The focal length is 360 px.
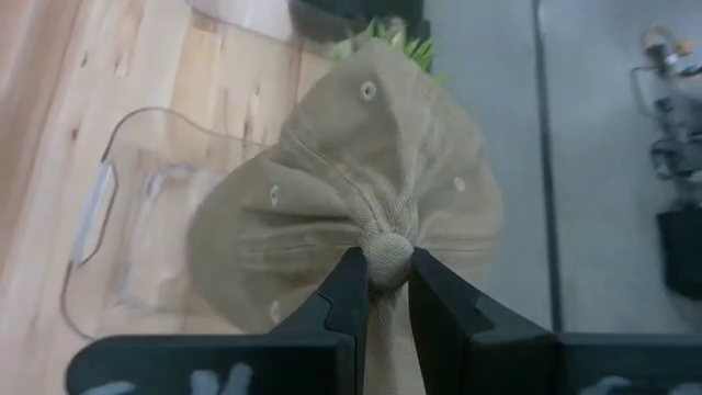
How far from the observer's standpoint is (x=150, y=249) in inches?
13.49

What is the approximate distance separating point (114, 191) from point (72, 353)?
0.479ft

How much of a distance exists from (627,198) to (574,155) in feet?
1.580

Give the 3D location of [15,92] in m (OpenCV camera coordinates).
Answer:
(-0.309, -0.099, 0.323)

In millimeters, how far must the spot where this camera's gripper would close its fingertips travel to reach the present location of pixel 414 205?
23

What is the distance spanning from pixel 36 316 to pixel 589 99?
260.4cm

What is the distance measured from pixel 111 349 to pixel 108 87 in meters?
0.409

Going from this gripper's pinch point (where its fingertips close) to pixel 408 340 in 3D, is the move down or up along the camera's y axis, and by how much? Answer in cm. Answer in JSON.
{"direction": "down", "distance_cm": 2.7}

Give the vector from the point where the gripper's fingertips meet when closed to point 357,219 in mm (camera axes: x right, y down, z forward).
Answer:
(-9, -12, 9)

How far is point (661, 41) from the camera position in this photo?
263.5 centimetres

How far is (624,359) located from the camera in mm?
36

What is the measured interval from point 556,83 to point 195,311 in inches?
90.22

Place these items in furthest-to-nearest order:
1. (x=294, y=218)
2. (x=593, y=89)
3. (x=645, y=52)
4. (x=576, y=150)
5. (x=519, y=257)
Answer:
(x=645, y=52) → (x=593, y=89) → (x=576, y=150) → (x=519, y=257) → (x=294, y=218)

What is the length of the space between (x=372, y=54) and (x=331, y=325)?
0.119 m

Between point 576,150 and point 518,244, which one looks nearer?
point 518,244

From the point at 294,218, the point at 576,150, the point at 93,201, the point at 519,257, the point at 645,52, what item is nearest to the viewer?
the point at 294,218

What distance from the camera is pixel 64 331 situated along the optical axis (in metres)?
0.305

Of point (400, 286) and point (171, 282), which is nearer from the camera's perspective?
point (400, 286)

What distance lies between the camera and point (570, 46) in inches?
85.51

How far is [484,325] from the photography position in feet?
0.202

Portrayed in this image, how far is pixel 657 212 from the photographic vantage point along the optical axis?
7.206 ft

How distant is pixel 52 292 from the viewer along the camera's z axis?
1.007 feet

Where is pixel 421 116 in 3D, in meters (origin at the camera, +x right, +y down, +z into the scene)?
(0.026, -0.032, 0.137)

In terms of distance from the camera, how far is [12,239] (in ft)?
0.994

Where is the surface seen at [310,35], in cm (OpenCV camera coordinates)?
(-5.4, -20.9, 44.9)

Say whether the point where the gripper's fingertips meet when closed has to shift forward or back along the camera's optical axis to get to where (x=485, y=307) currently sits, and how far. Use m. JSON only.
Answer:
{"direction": "back", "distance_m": 0.041}

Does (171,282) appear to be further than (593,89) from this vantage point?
No
